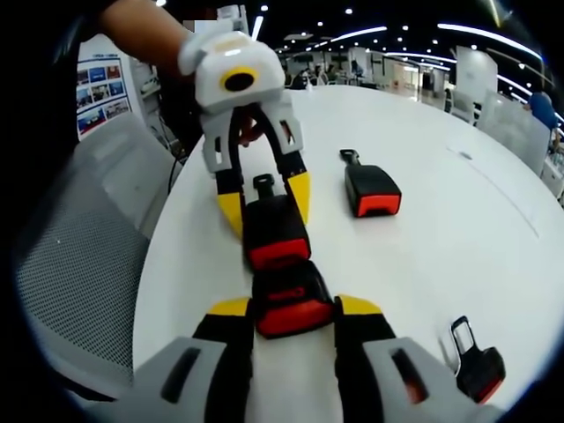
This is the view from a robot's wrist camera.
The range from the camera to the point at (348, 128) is 15.0in.
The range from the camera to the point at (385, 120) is 16.9in.
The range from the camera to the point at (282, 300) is 4.2in.
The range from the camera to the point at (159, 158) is 12.0in.
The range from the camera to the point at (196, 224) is 8.1in.
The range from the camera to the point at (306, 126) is 16.3in.
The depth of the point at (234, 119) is 6.2in.
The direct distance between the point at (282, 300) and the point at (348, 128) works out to 15.8in.
